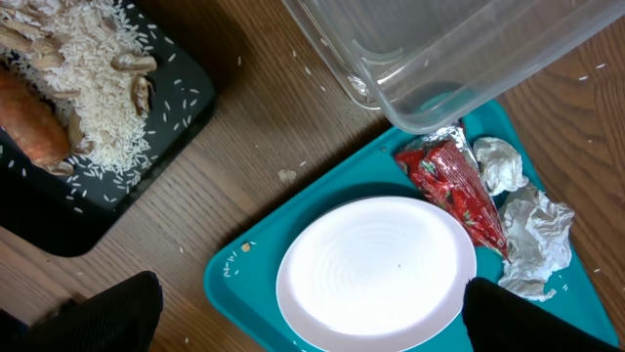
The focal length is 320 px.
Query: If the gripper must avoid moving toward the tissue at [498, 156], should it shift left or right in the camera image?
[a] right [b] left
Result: [b]
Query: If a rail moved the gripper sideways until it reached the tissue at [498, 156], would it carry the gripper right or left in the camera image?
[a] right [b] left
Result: [a]
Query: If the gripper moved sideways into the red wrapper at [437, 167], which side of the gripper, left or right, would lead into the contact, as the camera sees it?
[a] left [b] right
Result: [b]
